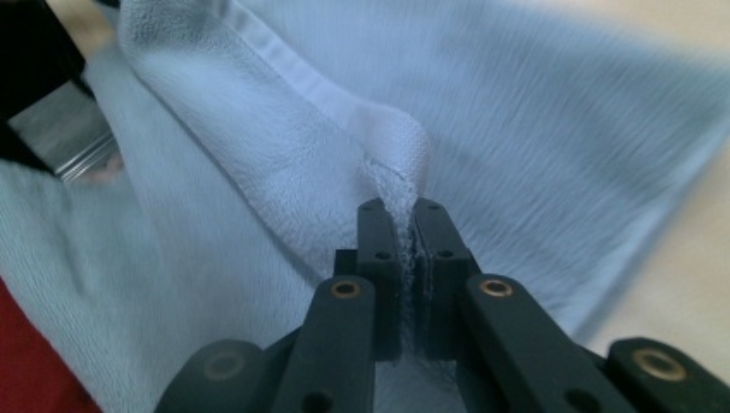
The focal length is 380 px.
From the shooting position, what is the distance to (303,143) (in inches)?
6.46

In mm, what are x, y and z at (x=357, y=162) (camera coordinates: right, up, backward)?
(-3, 17, -146)

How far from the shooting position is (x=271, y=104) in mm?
178

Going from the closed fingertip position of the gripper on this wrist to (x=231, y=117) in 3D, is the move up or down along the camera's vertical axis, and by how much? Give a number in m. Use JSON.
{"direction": "up", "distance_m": 0.048}

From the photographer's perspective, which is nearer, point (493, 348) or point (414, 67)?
point (493, 348)

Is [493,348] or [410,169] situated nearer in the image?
[493,348]

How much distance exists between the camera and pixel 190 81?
0.186 meters

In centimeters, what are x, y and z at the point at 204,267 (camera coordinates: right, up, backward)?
(-6.2, -2.4, -14.5)

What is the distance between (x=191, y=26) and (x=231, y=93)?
5.5cm

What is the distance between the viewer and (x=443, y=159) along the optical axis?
173mm

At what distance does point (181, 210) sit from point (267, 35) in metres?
0.099

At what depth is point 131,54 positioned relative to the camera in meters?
0.200

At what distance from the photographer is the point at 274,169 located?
0.159 meters

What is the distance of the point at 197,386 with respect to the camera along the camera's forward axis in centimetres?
5.1

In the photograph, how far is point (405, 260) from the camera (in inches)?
3.57

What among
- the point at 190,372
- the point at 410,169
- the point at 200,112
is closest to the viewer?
the point at 190,372

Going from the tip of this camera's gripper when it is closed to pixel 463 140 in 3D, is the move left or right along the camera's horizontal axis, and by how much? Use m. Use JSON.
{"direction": "right", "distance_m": 0.038}

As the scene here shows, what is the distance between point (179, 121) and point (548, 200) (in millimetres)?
176

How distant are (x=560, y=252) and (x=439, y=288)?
0.094 meters

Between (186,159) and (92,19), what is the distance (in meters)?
0.251

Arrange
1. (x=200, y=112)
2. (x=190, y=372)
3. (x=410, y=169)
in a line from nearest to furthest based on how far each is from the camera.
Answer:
(x=190, y=372), (x=410, y=169), (x=200, y=112)

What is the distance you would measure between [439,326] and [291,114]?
12.7 centimetres

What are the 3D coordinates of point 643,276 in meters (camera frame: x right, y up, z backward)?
(0.105, -0.026, -0.140)

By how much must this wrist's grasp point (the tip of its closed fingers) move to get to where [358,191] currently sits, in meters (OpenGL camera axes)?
(-0.011, 0.012, -0.022)

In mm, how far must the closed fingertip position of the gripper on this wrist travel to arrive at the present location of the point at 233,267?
67

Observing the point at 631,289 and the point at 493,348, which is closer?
the point at 493,348

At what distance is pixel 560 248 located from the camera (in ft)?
0.487
